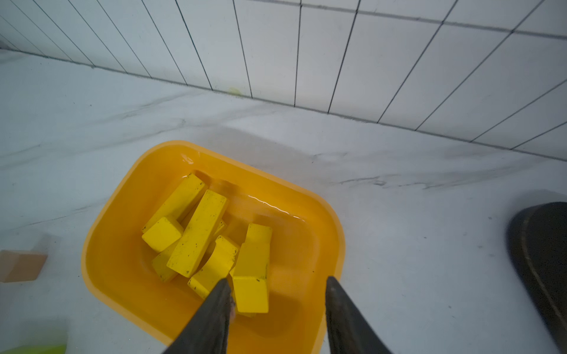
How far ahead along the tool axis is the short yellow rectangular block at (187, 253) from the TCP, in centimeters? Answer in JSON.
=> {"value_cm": 10.0}
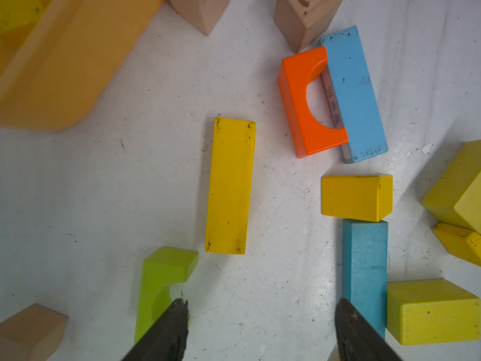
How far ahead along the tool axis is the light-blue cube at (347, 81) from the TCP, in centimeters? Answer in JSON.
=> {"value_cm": 10.1}
